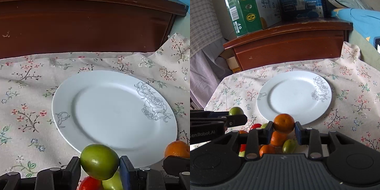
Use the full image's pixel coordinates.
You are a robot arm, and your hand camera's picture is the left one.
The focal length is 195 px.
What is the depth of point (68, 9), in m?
0.314
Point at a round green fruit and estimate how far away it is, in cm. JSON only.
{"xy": [99, 161], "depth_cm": 13.9}
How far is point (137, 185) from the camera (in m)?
0.106
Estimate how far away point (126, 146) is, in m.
0.270
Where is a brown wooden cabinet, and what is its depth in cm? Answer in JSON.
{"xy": [69, 22], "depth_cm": 33.6}
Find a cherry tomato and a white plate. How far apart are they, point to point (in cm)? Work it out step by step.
Cherry tomato: at (89, 185), depth ≈ 20.7 cm
White plate: at (114, 111), depth ≈ 31.4 cm
Difference across the image ≈ 9.0 cm
Depth difference = 31.4 - 20.7 = 10.7 cm
Total distance = sqrt(difference across the image^2 + depth difference^2) = sqrt(9.0^2 + 10.7^2) = 14.0 cm
